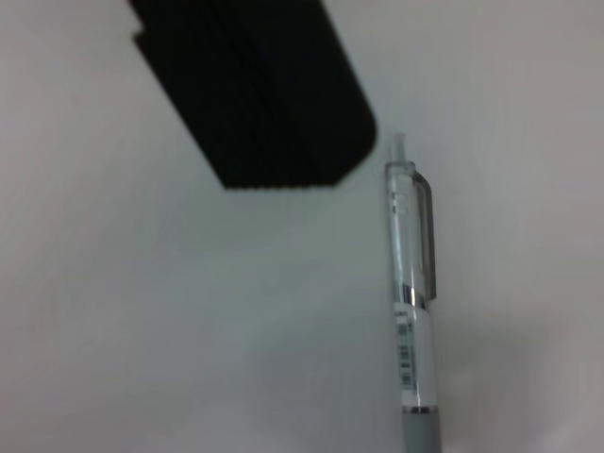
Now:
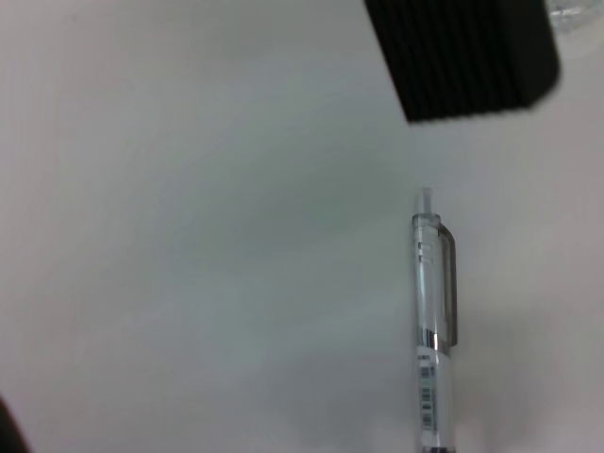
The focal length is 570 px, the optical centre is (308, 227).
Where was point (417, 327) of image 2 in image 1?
[393, 283]
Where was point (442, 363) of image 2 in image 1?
[420, 319]
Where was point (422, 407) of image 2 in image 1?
[400, 365]
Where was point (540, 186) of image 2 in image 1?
[520, 125]
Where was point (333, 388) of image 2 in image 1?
[308, 351]
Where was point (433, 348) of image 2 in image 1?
[411, 304]
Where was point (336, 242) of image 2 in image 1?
[304, 196]
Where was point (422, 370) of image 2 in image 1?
[399, 327]
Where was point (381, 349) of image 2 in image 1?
[357, 308]
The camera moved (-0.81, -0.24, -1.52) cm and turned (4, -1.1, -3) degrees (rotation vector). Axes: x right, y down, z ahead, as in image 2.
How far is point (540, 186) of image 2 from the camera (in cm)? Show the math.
In image 1: (520, 125)
Lens distortion: small
Corrected for the turn = (520, 125) rotated by (-4, 1.1, 3) degrees = (535, 176)
Disparity in y = 176 - 186 = -10 px
Pixels from centre = 176 - 227 = -51 px
Depth = (focal length * move down - pixels from centre * move ahead) / disparity = (570 * (-0.24) - (-51) * (-1.52)) / (-10) = (-136.8 - 77.52) / (-10) = -214.32 / (-10) = 21.4 cm
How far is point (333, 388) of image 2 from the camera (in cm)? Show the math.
In image 1: (308, 351)
Lens distortion: small
Corrected for the turn = (308, 351) rotated by (-4, 1.1, 3) degrees = (311, 393)
Disparity in x = 311 - 333 = -22 px
Pixels from centre = 311 - 308 = 3 px
Depth = (focal length * move right - pixels from centre * move ahead) / disparity = (570 * (-0.81) - 3 * (-1.52)) / (-22) = (-461.7 - (-4.56)) / (-22) = -457.14 / (-22) = 20.8 cm
